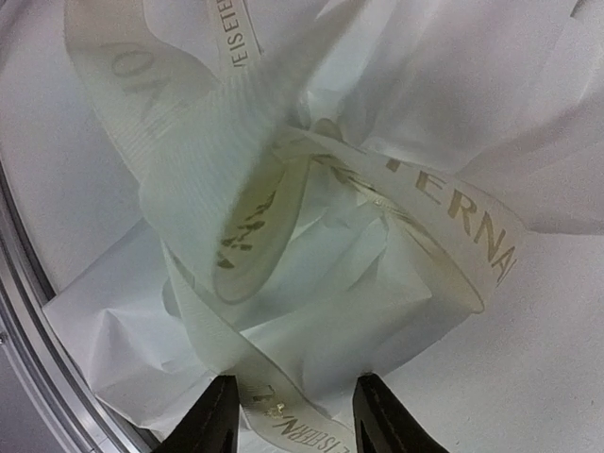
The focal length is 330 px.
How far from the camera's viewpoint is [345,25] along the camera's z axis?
6.05 inches

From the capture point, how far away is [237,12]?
0.170 meters

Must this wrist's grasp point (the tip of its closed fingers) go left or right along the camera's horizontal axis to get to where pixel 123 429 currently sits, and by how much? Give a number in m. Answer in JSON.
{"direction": "left", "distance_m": 0.117}

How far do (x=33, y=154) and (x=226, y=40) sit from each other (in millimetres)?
189

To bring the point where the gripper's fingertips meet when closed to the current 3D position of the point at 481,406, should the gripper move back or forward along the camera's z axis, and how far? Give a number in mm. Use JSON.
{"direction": "forward", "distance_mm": 39}

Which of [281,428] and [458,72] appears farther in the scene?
[458,72]

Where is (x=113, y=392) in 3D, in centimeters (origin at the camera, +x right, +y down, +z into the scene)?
(-7.0, 6.4, 10.1)

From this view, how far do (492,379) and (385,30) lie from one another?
0.192m

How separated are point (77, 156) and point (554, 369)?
327mm

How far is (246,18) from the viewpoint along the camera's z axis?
0.553ft

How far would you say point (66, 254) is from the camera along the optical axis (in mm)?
192

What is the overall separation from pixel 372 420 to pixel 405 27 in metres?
0.181

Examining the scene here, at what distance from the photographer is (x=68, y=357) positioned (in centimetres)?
17.7

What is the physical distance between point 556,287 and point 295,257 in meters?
0.136

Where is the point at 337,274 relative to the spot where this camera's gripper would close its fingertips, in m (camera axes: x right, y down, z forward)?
(0.012, -0.035, 0.016)

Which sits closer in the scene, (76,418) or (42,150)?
(76,418)

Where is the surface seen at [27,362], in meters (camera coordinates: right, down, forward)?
(-0.217, 0.110, 0.186)

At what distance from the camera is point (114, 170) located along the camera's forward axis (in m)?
0.184

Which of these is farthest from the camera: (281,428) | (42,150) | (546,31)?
(42,150)

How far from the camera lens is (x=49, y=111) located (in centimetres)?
20.5

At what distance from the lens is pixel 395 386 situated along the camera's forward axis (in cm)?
14.3

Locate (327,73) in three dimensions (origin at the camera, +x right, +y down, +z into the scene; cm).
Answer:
(1.6, -7.9, 15.4)

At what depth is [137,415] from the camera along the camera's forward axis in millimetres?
101

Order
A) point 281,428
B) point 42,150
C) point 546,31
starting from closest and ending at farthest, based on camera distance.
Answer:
point 281,428
point 546,31
point 42,150

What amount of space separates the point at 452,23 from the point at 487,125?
63mm

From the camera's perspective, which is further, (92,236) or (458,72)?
(92,236)

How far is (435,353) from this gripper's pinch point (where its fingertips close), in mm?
81
